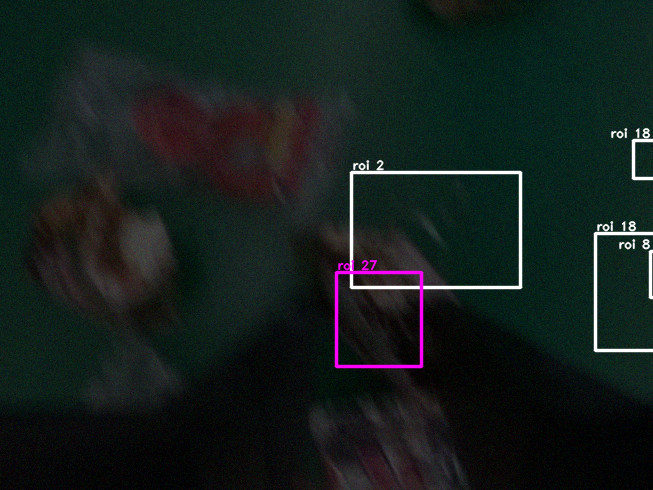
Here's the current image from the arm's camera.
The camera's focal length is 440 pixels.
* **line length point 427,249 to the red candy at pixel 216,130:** 0.06 m
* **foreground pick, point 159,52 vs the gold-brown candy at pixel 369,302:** The gold-brown candy at pixel 369,302
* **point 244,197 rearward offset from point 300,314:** 0.03 m
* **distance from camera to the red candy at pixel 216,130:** 0.12 m
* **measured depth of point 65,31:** 0.13 m
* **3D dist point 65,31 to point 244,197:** 0.07 m
